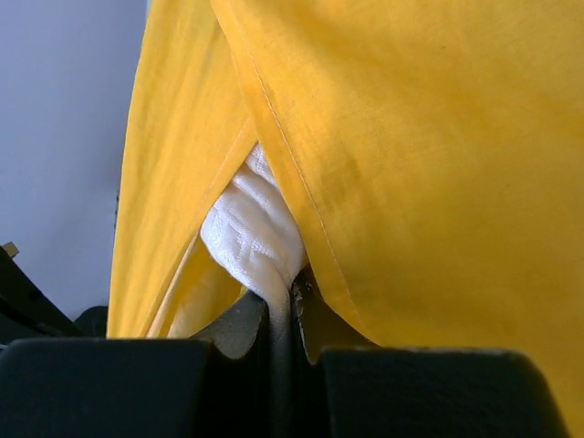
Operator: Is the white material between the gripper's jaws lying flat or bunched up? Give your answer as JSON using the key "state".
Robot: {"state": "bunched up"}
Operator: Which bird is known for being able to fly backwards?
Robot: The hummingbird
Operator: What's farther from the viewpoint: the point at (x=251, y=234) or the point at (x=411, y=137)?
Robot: The point at (x=411, y=137)
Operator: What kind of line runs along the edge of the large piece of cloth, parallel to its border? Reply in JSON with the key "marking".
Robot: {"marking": "a line of stitching"}
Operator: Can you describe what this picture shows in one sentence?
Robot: A dark gripper pinches a bunched piece of white textured fabric that pokes out between folds of a large yellow cloth, with a plain greyish-blue surface at the left.
